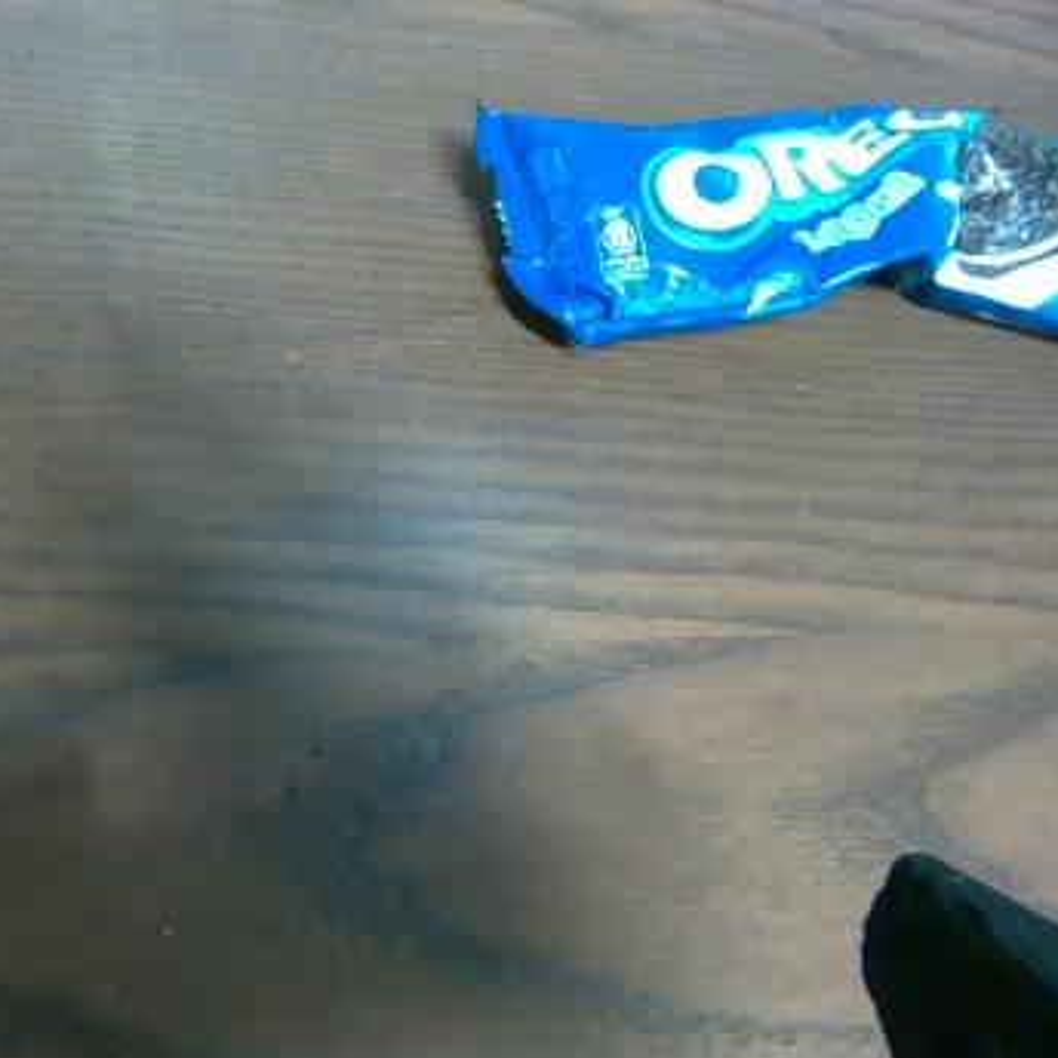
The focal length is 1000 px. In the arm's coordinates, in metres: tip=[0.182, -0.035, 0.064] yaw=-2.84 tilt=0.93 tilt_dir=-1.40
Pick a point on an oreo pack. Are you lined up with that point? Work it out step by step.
Oreo pack: pixel (702, 226)
Going straight down, the gripper lands at: (297, 969)
Error right in the picture ≈ 0.078 m
Error up in the picture ≈ 0.150 m
Picture right, in the arm's axes = (cos(yaw), sin(yaw)) = (cos(-2.84), sin(-2.84)) = (-0.955, -0.297)
Picture up, in the arm's axes = (-sin(yaw), cos(yaw)) = (0.297, -0.955)
Move = error right · picture right + error up · picture up = 0.078 · (-0.955, -0.297) + 0.150 · (0.297, -0.955) = (-0.030, -0.166) m
Target = tip + move = (0.182, -0.035) + (-0.030, -0.166) = (0.152, -0.201) m
Length of the move = √((-0.030)² + (-0.166)²) = 0.169 m
Lined up (within 0.02 m)? 0.169 ≥ 0.02, so no
